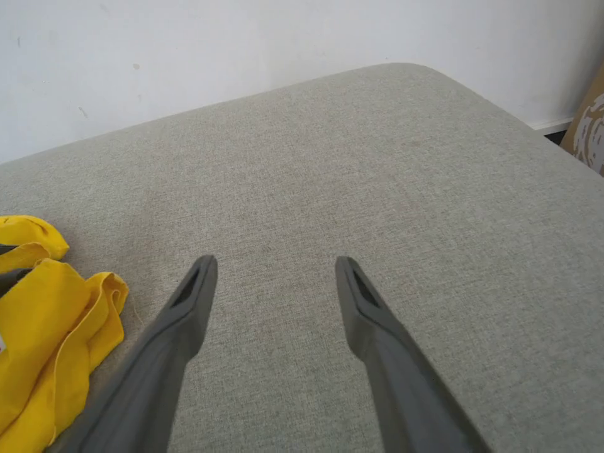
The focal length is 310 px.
Input: Pixel (37,314) vs pixel (24,160): is the first one farther from the camera?
(A) Yes
(B) No
Output: (B)
Input: From where the camera is, is pixel (312,27) the more distant one compared to pixel (158,228)?
(A) Yes
(B) No
Output: (A)
Input: How far away does pixel (429,323) sit from the point where this was shot?
(A) 0.10 meters
(B) 0.19 meters
Output: (B)
Input: does pixel (549,90) exceed 0.4 meters in distance from the camera
(A) Yes
(B) No
Output: (A)
Input: Checking: how far is pixel (321,136) from my camera right now?
(A) 0.32 meters
(B) 0.63 meters
(C) 1.25 meters
Output: (A)
